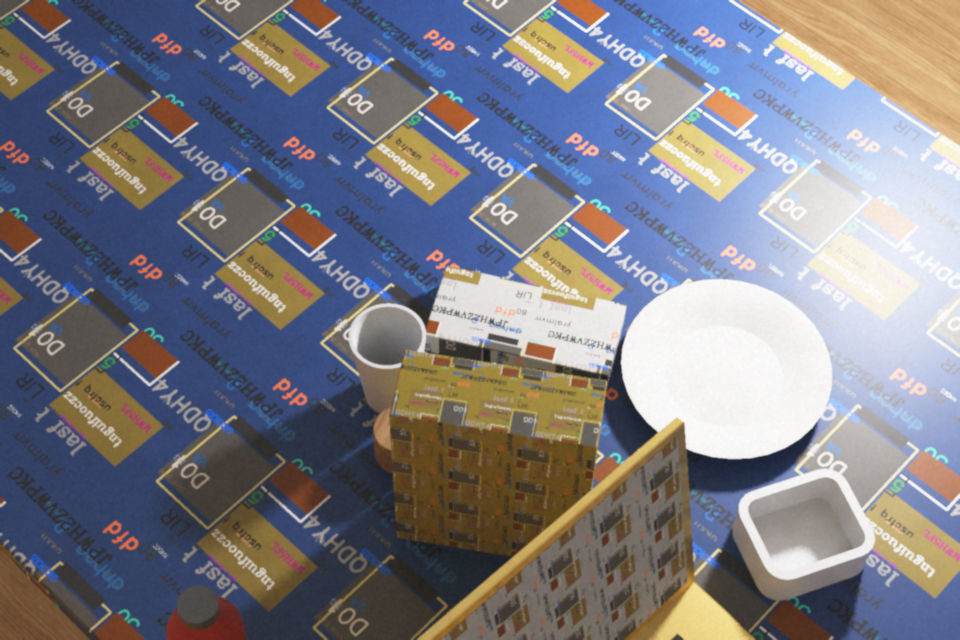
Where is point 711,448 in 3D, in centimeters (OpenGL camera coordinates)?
(20.1, -11.2, -153.0)

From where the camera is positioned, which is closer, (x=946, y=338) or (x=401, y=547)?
(x=401, y=547)

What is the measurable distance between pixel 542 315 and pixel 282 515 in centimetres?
29.5

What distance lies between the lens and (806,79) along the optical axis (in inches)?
70.26

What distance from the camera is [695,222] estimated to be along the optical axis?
1685mm

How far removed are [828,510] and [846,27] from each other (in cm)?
137.0

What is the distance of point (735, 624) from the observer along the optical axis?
1447mm

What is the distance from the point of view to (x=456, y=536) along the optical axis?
4.844 ft

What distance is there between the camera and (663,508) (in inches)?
53.39

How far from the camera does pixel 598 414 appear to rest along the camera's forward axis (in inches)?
52.22

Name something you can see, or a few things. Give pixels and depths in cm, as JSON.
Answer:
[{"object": "box", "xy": [489, 450], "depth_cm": 134.3}]

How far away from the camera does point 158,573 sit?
58.21 inches

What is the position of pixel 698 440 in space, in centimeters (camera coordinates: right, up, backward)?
(19.1, -10.5, -153.7)

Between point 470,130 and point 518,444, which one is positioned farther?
point 470,130

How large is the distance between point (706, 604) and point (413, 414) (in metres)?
0.317

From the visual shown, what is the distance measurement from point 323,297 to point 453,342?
140mm

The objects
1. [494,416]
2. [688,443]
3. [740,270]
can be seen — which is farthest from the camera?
[740,270]

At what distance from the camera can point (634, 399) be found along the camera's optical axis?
1.553 m
